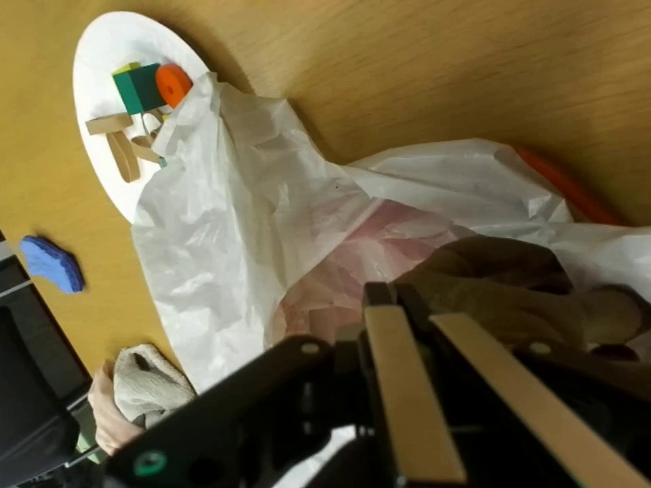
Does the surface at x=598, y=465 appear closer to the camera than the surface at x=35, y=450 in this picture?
Yes.
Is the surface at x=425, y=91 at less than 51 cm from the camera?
Yes.
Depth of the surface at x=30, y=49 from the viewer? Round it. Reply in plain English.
That's 50 cm.
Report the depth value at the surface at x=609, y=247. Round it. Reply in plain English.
That's 23 cm.
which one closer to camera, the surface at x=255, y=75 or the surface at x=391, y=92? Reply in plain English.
The surface at x=391, y=92 is closer.
